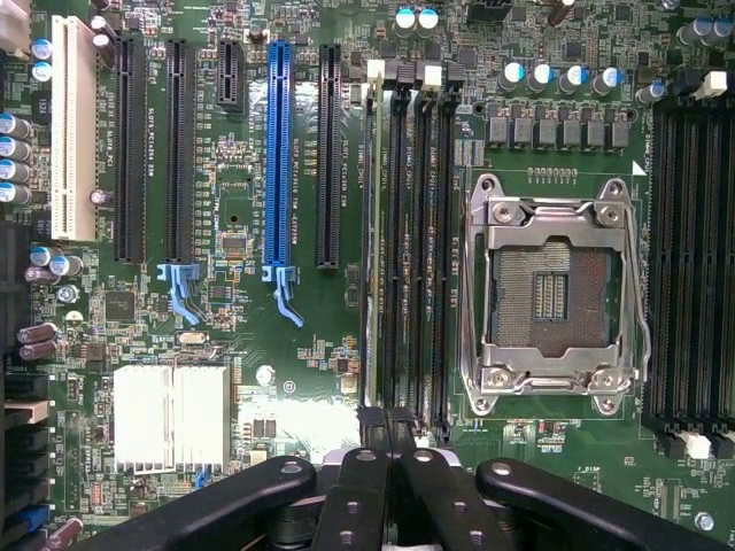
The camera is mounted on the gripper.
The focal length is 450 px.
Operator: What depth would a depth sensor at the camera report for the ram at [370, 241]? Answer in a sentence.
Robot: It's roughly 19.2 centimeters from the lens.
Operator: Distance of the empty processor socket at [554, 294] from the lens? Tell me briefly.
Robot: Around 19.4 centimeters.
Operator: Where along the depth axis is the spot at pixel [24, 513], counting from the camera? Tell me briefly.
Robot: 18.4 centimeters, roughly.
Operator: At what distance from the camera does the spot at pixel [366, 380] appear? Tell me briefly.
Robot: Looks like 19.3 centimeters.
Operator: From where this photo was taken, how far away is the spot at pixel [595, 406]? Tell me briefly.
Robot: 19.8 centimeters.
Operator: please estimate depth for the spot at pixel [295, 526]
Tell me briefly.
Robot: Somewhere near 9.4 centimeters.
